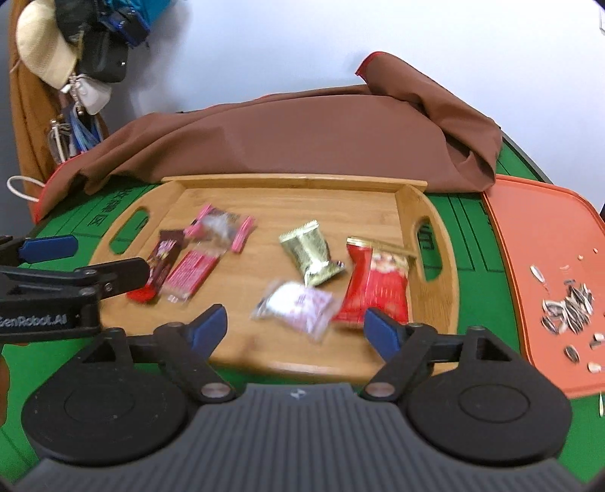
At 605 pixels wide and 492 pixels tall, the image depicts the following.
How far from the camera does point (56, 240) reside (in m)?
0.165

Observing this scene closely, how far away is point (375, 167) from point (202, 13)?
806mm

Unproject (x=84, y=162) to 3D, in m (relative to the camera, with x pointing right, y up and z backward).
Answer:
(-0.386, 0.141, -0.384)

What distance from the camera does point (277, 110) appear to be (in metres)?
0.411

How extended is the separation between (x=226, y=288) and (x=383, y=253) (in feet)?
0.465

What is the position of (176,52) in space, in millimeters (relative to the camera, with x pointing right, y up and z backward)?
(-423, 653, -748)

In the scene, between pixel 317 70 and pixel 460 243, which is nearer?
pixel 460 243

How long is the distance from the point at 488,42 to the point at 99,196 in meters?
1.073

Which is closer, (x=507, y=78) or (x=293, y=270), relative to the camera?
(x=293, y=270)

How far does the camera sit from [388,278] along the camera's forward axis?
202 mm

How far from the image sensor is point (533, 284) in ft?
0.728

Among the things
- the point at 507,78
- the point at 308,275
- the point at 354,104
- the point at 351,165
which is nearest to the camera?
the point at 308,275

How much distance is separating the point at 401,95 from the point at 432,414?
1.802 ft

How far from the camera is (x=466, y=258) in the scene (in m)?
0.268

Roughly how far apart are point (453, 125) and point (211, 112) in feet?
1.368

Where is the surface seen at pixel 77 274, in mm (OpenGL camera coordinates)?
(-111, -17, -109)

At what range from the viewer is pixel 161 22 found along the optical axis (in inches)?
26.26

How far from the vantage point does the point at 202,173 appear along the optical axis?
395mm

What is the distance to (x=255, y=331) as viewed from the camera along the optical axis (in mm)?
216

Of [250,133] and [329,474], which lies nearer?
[329,474]

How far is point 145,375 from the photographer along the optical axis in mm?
56

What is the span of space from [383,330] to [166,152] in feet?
1.391

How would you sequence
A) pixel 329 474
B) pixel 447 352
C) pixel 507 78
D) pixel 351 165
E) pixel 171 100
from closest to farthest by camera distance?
pixel 329 474, pixel 447 352, pixel 351 165, pixel 507 78, pixel 171 100
